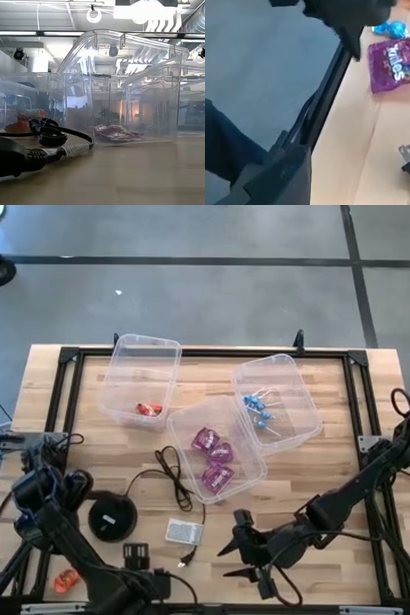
Prompt: Now determine: the spot at (275, 13) or the spot at (408, 204), which is farther from the camera?
Options: the spot at (275, 13) | the spot at (408, 204)
Response: the spot at (275, 13)

Prompt: How far is the spot at (243, 92) to the spot at (235, 0)?
Options: 1.71 meters | 0.85 meters | 0.42 meters
Response: 0.85 meters

Prompt: What's farther from the viewpoint: the spot at (299, 165) or the spot at (251, 98)?
Options: the spot at (299, 165) | the spot at (251, 98)
Response: the spot at (251, 98)

Prompt: Which of the spot at (291, 52) or the spot at (235, 0) is the shorter distance from the camera?
Options: the spot at (235, 0) | the spot at (291, 52)
Response: the spot at (291, 52)

Prompt: The spot at (408, 204) is how far from the spot at (251, 98)?
Options: 1.33 meters | 1.88 meters | 2.66 meters
Response: 1.33 meters

Prompt: Need depth of the spot at (243, 92) from the camera.
Options: 6.43 meters | 0.78 meters | 3.19 meters | 1.58 meters
Response: 1.58 meters

